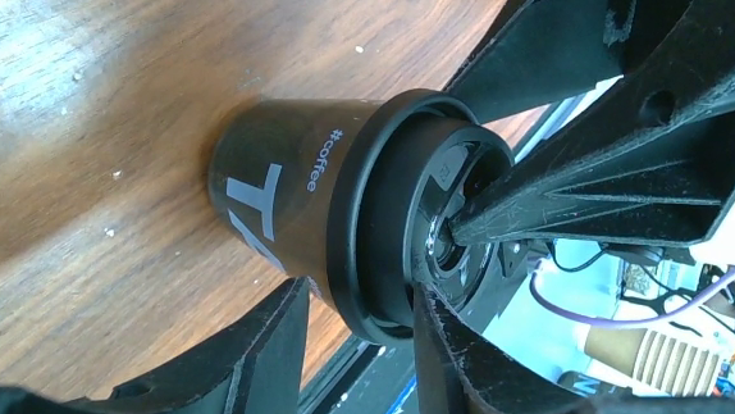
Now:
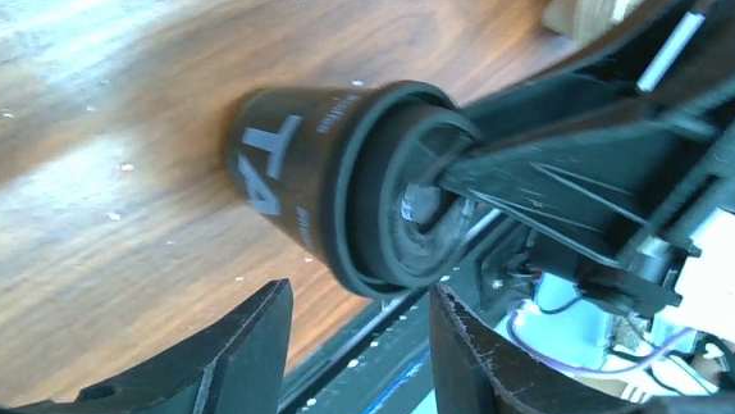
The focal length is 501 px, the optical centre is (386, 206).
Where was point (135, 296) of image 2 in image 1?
[146, 318]
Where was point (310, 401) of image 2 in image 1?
[344, 396]
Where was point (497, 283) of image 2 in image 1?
[517, 247]
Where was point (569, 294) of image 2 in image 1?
[591, 250]
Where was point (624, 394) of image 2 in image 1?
[643, 343]
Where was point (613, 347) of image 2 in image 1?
[624, 293]
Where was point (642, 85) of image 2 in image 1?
hidden
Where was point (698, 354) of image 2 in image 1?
[706, 289]
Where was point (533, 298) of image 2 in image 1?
[552, 256]
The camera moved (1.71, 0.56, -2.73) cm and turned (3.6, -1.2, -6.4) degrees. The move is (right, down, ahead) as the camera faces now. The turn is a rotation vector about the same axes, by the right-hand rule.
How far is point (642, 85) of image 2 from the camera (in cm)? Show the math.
In image 1: hidden, so can't triangulate
Depth ≈ 22.0 cm
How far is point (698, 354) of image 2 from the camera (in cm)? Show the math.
In image 1: (706, 289)
Lens distortion: small
Corrected for the turn = (706, 289) rotated by (-3.6, 1.2, 6.4) degrees = (712, 360)
Shift in x = 712 − 698 = 14 px
Pixels from centre = 712 − 386 = 326 px
Depth = (focal length × move right − pixels from centre × move ahead) / shift = (501 × 1.71 − 326 × (-2.73)) / 14 = (856.71 − (-889.98)) / 14 = 1746.69 / 14 = 124.8 cm
